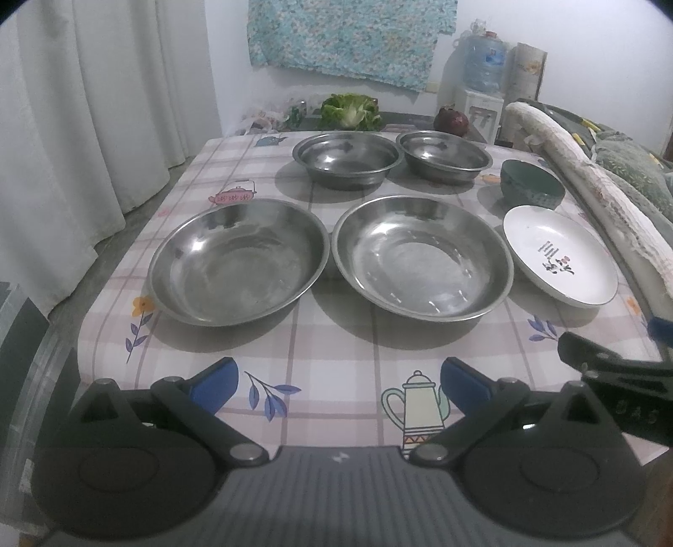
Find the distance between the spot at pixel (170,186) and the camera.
About 1446 mm.
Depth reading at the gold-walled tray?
Can't see any gold-walled tray.
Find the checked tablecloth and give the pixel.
(336,349)
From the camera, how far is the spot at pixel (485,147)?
About 615 mm.
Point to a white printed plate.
(559,255)
